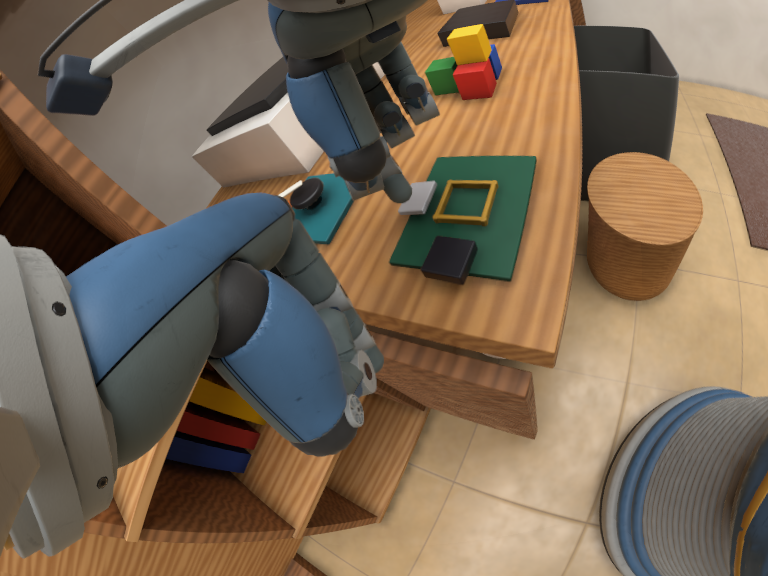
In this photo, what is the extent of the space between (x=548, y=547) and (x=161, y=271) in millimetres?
1102

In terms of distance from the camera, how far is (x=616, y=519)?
0.519 m

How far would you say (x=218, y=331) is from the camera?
10.1 centimetres

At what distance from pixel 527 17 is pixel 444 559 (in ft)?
5.260

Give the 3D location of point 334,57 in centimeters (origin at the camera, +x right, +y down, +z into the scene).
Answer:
(-3.0, -14.1, 16.6)

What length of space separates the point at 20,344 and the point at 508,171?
0.420 metres

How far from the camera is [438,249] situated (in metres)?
0.328

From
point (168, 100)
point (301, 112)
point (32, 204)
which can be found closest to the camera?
point (301, 112)

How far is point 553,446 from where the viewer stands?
2.703ft

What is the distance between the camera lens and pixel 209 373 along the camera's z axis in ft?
2.398

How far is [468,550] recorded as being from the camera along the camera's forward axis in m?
0.759

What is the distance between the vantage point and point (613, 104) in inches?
29.74

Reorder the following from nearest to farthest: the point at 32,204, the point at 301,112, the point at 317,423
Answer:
1. the point at 317,423
2. the point at 301,112
3. the point at 32,204

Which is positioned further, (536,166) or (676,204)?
(676,204)

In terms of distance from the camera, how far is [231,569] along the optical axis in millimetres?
672

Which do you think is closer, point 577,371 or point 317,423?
point 317,423

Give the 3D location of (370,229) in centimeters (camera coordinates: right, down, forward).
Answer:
(-1.8, -7.6, 42.4)

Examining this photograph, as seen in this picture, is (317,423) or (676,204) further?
(676,204)

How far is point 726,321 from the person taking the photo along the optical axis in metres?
0.682

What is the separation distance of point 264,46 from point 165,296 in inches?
57.69

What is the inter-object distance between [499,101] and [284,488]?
35.53 inches

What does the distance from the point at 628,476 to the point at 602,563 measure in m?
0.342

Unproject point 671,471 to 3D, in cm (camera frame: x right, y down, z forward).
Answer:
(58.2, 37.2, 40.8)
